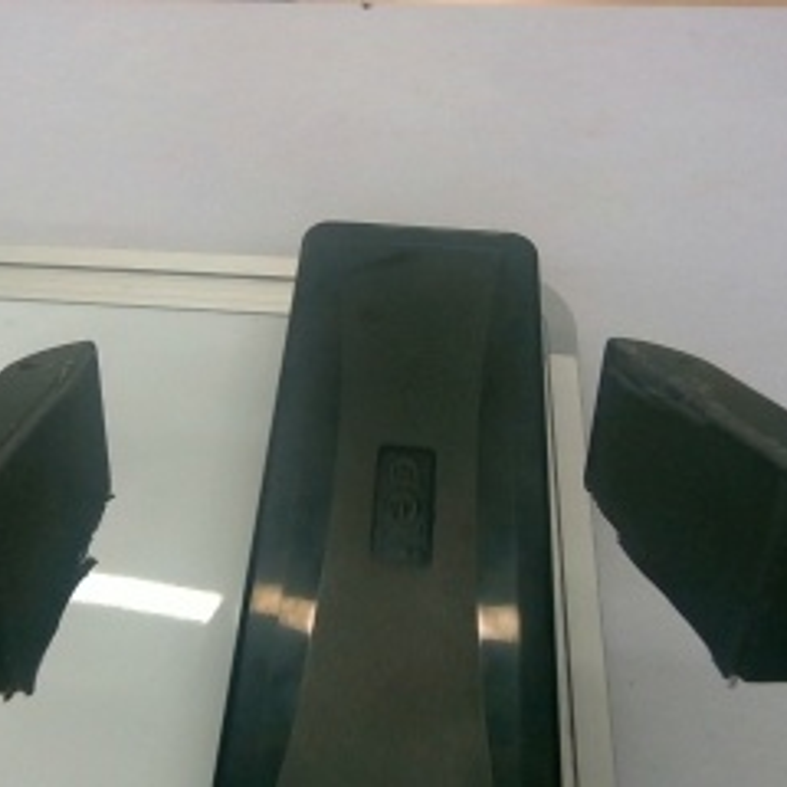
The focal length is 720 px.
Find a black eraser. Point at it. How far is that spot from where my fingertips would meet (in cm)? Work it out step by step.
Where the fingertips would meet: pixel (353, 434), depth ≈ 11.2 cm
Black eraser: pixel (408, 493), depth ≈ 12.3 cm
Ahead = object depth − fingertip depth = 12.3 − 11.2 = 1.1 cm
Right of the fingertips ≈ 1.0 cm
Down from the fingertips ≈ 1.1 cm
Total distance = √(ahead² + right² + down²) = √(1.1² + 1.0² + 1.1²) = 1.8 cm
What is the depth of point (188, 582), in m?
0.15
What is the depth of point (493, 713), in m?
0.11
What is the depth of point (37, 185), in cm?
22.0
